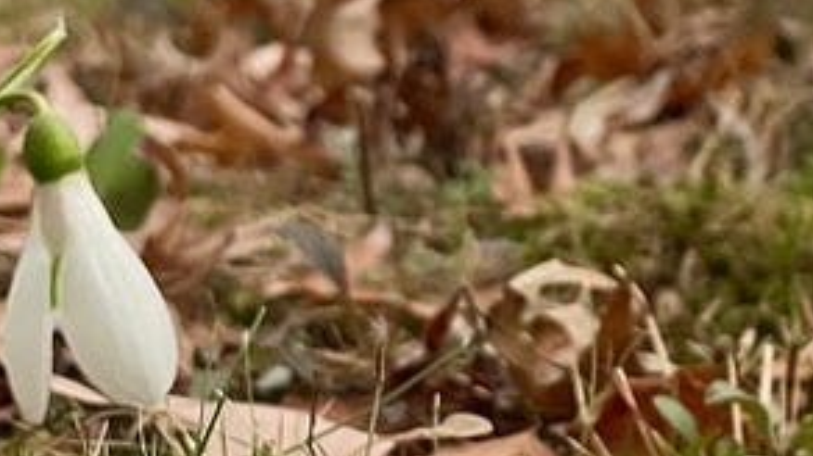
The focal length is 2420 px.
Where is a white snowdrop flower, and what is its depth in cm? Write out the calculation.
Pixel: (82, 290)
Edge pixels: (43, 112), (115, 401)
Size in the image = sqrt((115 - 43)^2 + (401 - 112)^2) = 298 px
Real size ≈ 3.0 cm
Depth = focal length * real size / size in the image = 2420 * 3.0 / 298 = 24.4 cm
